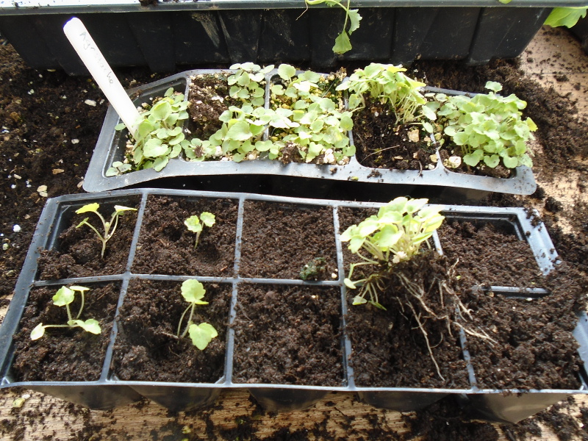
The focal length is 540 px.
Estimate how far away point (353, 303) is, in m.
0.237
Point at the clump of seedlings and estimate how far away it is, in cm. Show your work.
Position in the image: (397, 264)
Edges: (373, 214), (442, 378)
Size in pixels = √((442 − 373)² + (378 − 214)²) = 178 px
True size ≈ 7.6 cm
Depth = focal length × true size / size in pixels = 540 × 7.6 / 178 = 23.1 cm
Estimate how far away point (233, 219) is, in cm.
26.8
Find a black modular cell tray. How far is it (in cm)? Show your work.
Position in the image: (289, 172)
Edges: (95, 150), (532, 190)
Size in pixels = √((532 − 95)² + (190 − 150)²) = 439 px
True size ≈ 23.3 cm
Depth = focal length × true size / size in pixels = 540 × 23.3 / 439 = 28.7 cm
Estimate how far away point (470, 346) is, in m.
0.233
